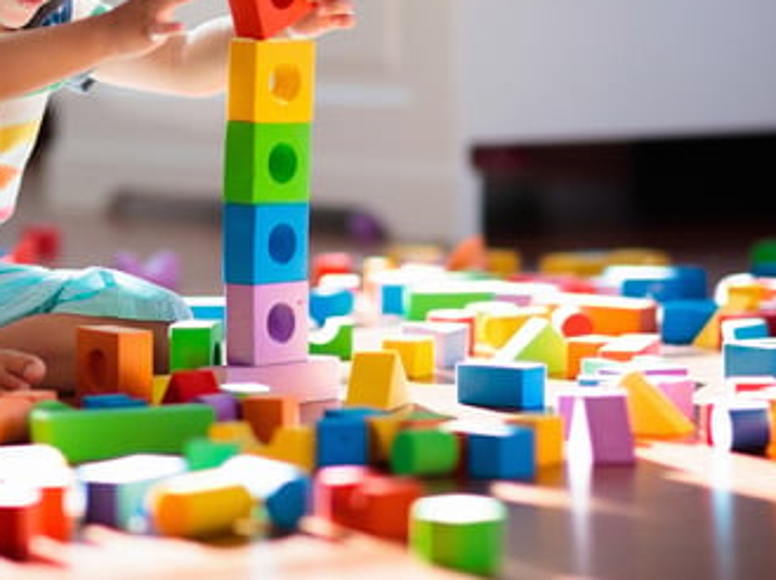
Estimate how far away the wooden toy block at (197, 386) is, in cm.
169.5
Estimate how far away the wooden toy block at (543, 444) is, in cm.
160.9
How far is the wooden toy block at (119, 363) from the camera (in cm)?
175.7
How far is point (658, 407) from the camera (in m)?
1.681
